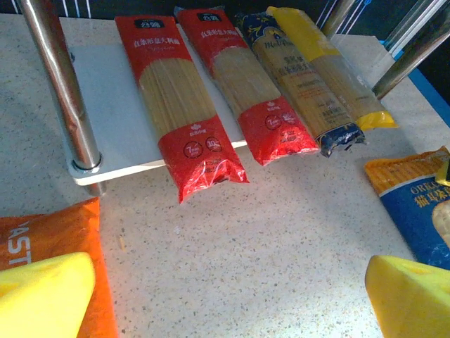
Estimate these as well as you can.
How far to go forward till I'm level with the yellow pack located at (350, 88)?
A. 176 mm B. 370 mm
B
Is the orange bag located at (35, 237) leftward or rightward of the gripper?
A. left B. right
A
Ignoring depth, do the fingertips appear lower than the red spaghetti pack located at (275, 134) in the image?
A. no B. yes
B
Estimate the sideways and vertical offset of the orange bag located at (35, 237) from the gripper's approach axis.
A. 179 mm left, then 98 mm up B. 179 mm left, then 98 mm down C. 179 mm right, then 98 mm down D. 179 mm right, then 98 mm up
B
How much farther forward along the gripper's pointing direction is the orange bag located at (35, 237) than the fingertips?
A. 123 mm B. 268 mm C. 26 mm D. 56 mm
A
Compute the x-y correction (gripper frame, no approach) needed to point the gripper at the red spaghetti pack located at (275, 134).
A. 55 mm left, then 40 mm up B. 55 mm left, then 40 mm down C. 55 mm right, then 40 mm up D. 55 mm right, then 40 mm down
D
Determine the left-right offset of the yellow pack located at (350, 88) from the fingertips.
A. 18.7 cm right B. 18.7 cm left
A
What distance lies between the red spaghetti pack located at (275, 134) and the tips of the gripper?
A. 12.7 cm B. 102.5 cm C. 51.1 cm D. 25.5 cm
D
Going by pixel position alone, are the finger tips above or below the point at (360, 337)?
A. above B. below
A
